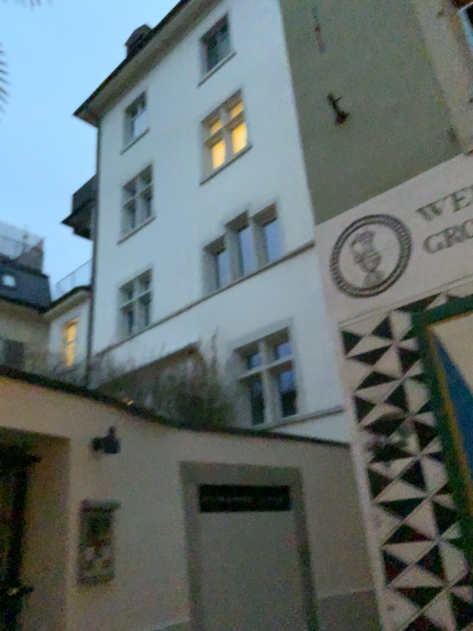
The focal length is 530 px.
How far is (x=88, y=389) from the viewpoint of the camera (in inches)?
178

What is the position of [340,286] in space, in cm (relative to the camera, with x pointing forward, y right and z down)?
(443, 88, -19)

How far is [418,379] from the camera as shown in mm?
3715

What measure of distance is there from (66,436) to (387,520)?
245cm

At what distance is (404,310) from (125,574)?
9.95 feet

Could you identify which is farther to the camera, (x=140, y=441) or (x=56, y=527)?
(x=140, y=441)

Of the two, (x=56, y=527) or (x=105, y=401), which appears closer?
(x=56, y=527)

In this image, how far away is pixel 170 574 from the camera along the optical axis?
4.83 m

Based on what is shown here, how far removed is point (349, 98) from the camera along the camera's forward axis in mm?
4746

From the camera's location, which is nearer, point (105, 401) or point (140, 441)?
point (105, 401)

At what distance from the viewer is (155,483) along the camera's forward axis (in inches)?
195

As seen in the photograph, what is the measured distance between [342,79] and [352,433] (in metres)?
3.15

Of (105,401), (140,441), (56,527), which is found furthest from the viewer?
(140,441)

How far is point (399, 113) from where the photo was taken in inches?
173

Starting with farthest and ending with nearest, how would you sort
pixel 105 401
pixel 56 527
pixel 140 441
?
pixel 140 441, pixel 105 401, pixel 56 527

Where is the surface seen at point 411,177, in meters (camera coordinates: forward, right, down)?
(4.18, 1.39, -1.04)

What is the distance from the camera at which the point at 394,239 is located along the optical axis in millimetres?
4145

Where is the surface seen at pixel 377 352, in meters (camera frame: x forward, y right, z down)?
(4.01, 1.07, 0.33)

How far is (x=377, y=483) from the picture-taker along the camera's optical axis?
148 inches

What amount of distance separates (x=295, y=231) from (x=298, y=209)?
21cm

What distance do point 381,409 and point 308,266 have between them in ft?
5.17

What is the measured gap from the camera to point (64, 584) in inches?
153

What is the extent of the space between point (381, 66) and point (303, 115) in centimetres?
79
